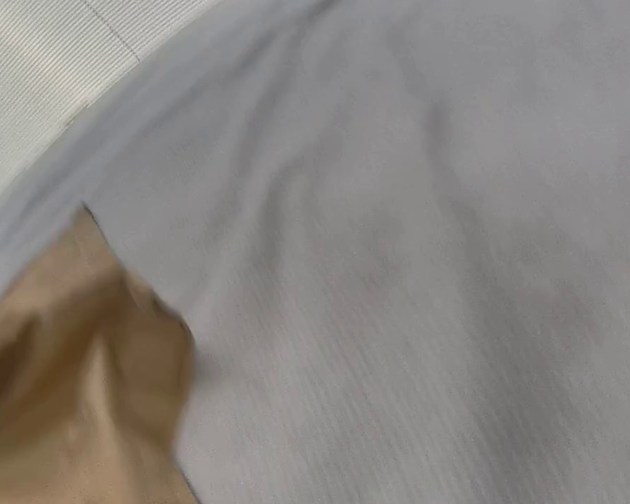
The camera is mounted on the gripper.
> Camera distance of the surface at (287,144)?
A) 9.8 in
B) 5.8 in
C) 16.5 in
A)
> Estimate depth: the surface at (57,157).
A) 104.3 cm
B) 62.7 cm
B)
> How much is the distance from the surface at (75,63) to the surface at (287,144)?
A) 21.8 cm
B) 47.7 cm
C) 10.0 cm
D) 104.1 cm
D)
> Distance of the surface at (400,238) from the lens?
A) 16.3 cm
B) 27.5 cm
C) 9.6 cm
A)
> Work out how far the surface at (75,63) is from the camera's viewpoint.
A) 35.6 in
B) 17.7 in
A)
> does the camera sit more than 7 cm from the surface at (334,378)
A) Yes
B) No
A)
